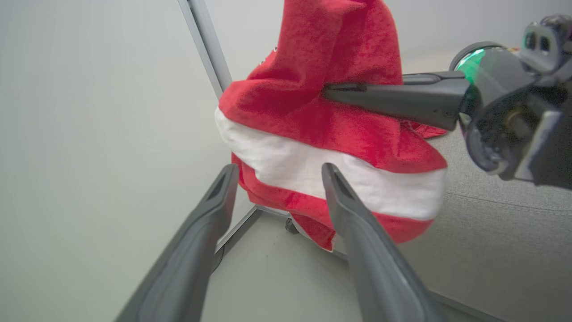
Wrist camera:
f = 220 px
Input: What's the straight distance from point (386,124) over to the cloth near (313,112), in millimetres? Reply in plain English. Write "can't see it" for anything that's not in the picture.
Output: Roughly 49 mm in a straight line.
